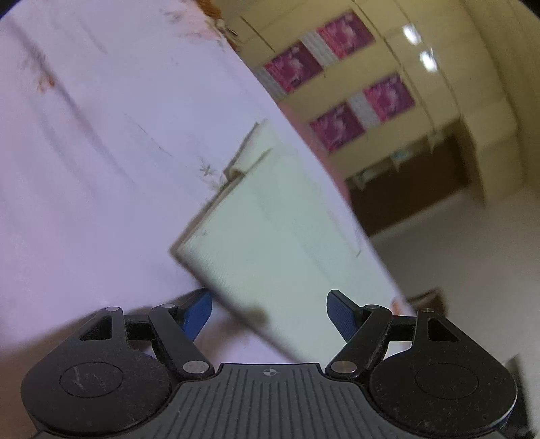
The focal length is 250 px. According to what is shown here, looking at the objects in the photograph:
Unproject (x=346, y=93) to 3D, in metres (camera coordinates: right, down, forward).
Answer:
(0.713, -1.358, 2.083)

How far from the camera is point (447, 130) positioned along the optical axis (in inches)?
96.26

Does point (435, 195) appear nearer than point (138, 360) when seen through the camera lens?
No

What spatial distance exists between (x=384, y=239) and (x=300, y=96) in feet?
7.814

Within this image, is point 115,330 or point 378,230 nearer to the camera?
point 115,330

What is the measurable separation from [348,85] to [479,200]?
242.5cm

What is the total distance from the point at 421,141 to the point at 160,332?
327.5 cm

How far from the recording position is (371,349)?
72mm

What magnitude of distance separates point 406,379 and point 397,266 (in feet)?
11.055

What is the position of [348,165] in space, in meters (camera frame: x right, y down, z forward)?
(0.814, -0.737, 2.538)

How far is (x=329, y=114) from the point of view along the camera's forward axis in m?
2.245

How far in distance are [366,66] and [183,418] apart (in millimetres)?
2617

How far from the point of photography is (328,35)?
5.745 ft

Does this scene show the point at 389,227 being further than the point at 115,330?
Yes

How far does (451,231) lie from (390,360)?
11.476ft

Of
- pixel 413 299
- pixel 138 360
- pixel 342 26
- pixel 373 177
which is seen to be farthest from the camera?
pixel 373 177

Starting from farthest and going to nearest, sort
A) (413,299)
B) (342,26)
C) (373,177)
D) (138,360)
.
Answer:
(373,177)
(413,299)
(342,26)
(138,360)

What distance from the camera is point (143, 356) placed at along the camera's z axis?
0.063 m

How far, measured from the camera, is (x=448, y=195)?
2.993 m

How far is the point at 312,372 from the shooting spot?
6.2cm

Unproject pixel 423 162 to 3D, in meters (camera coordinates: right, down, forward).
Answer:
(1.987, -0.948, 2.786)

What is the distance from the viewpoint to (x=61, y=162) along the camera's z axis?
0.266 feet

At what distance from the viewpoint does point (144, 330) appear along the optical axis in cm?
8.6
